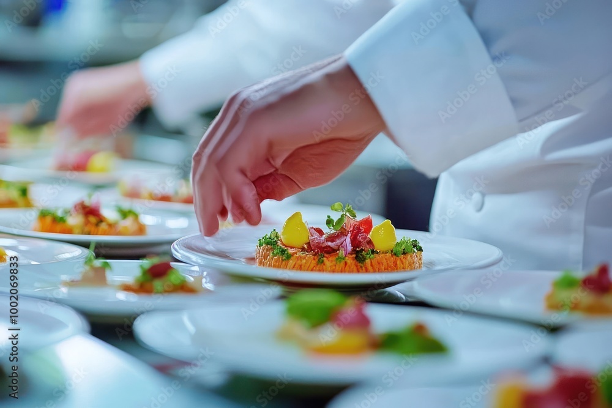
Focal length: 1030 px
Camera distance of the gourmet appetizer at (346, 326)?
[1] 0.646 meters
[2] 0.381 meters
1
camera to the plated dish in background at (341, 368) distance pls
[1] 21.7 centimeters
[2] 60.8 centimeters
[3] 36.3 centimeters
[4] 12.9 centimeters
2
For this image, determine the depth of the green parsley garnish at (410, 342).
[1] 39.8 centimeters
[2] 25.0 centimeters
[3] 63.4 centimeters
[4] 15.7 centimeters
3
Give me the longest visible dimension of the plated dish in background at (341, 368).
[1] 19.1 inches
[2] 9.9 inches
2
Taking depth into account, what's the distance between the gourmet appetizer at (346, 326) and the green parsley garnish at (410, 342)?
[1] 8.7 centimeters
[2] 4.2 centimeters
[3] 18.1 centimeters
2
